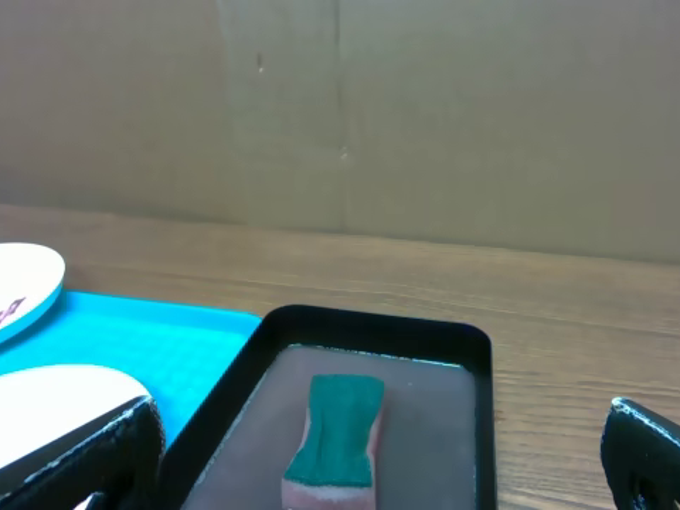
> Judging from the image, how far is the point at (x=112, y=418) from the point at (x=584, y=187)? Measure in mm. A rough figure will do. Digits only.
575
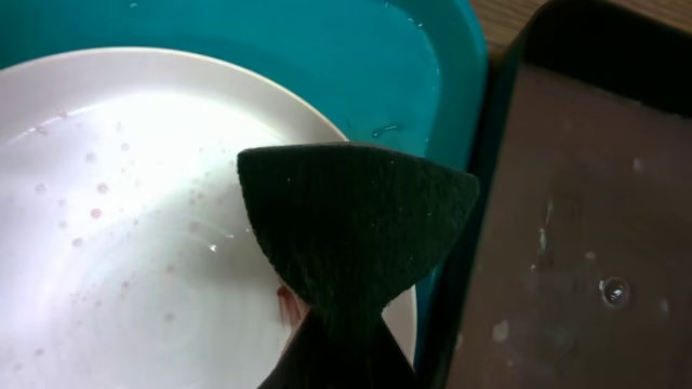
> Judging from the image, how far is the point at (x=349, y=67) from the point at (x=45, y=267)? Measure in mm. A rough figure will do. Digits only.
138
